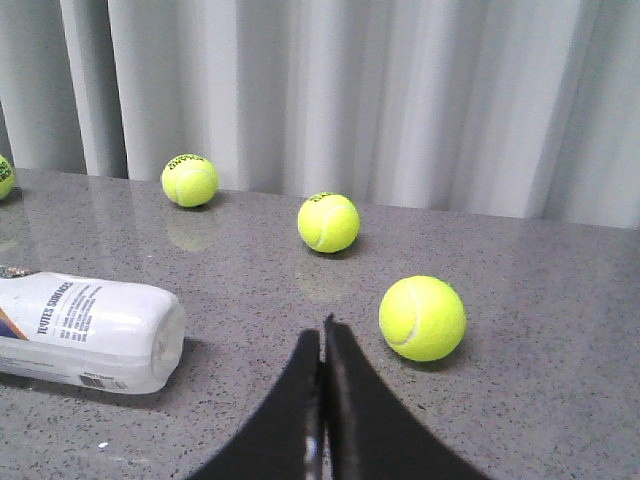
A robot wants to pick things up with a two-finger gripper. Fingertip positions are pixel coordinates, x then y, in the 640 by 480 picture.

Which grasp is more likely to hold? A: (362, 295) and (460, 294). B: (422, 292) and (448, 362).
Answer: B

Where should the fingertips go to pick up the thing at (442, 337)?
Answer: [[369, 320], [476, 321]]

